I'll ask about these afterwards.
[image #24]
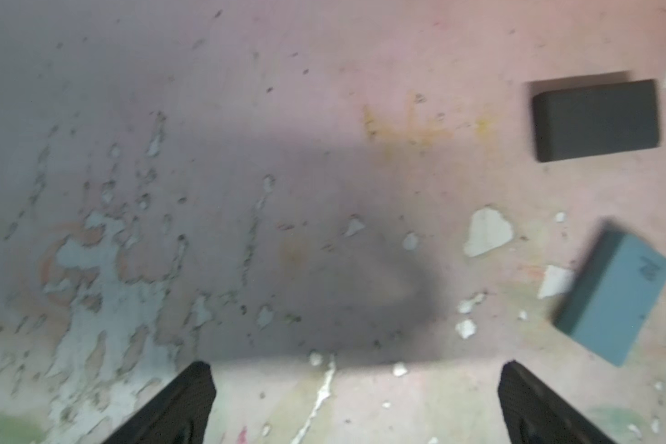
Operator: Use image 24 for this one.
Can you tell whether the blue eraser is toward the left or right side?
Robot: right
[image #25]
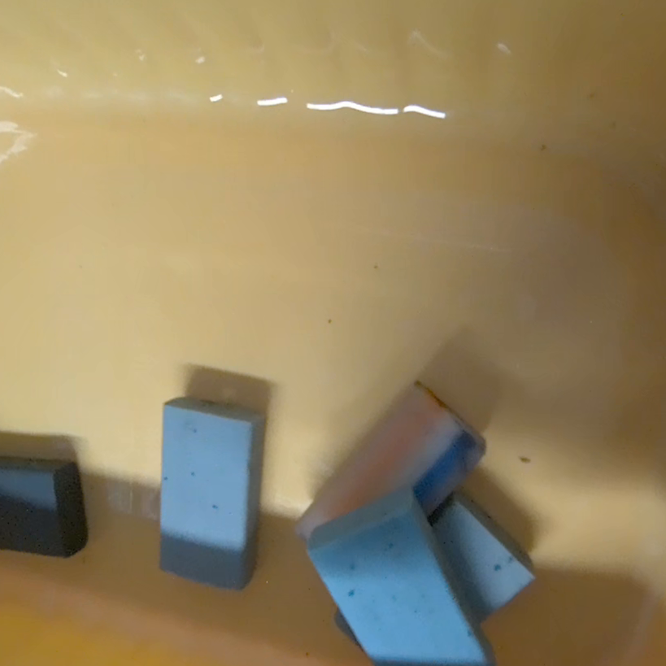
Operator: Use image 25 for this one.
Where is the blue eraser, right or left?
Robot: left
